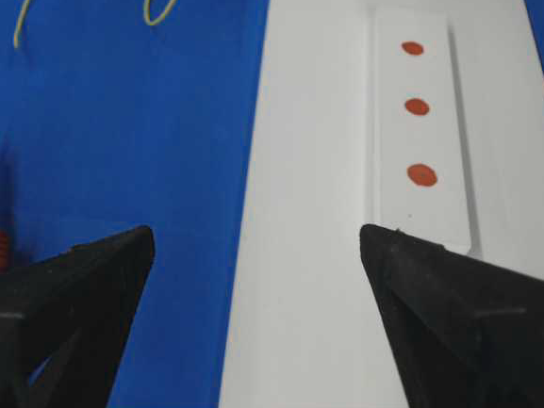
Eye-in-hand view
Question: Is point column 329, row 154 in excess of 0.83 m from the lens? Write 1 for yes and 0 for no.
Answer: 0

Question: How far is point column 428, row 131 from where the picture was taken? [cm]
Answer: 41.0 cm

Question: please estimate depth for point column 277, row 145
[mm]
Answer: 423 mm

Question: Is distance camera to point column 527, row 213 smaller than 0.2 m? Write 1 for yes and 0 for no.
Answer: 0

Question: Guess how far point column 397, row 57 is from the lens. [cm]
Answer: 45.0 cm

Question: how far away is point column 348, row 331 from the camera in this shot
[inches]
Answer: 13.6 in

